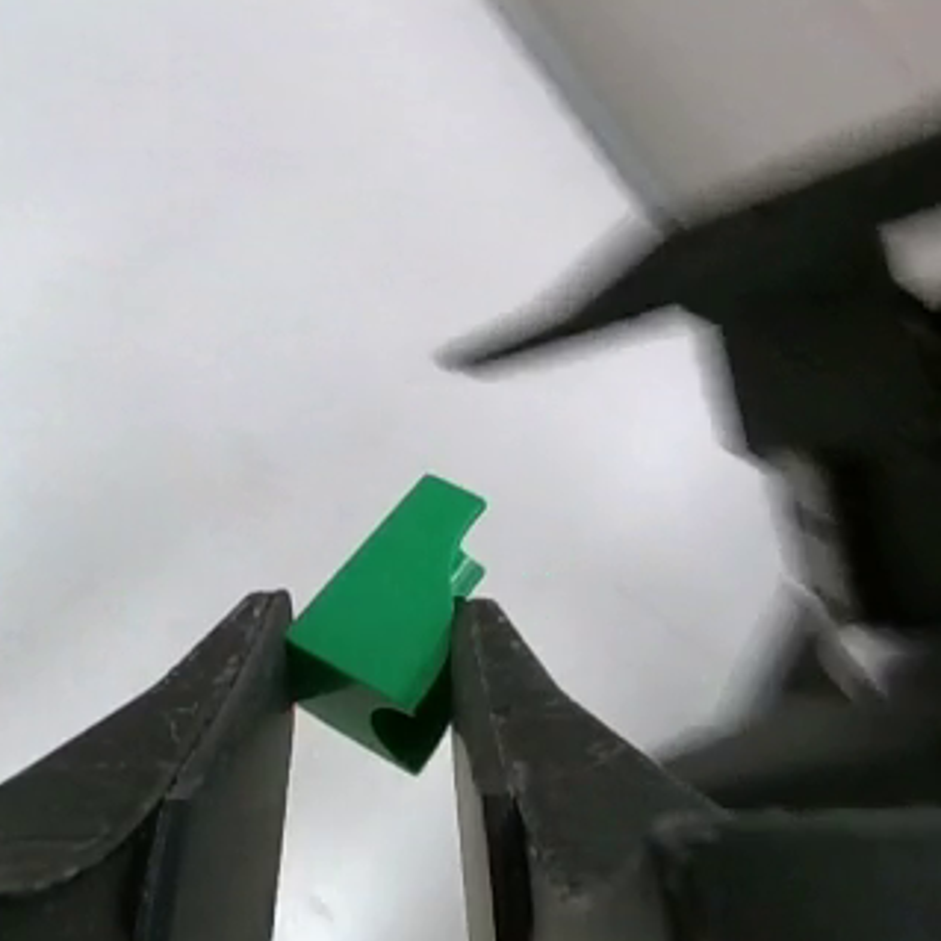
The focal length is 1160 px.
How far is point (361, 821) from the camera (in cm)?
43.5
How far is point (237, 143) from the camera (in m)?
0.52
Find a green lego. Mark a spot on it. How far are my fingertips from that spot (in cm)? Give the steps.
Where the fingertips would meet: pixel (367, 620), depth ≈ 14.9 cm
Green lego: pixel (367, 653), depth ≈ 13.7 cm
Forward = object depth - fingertip depth = 13.7 - 14.9 = -1.2 cm
Right of the fingertips ≈ 0.0 cm
Down from the fingertips ≈ 0.3 cm
Total distance = √(forward² + right² + down²) = √((-1.2)² + 0.0² + 0.3²) = 1.2 cm
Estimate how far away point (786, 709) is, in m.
0.24
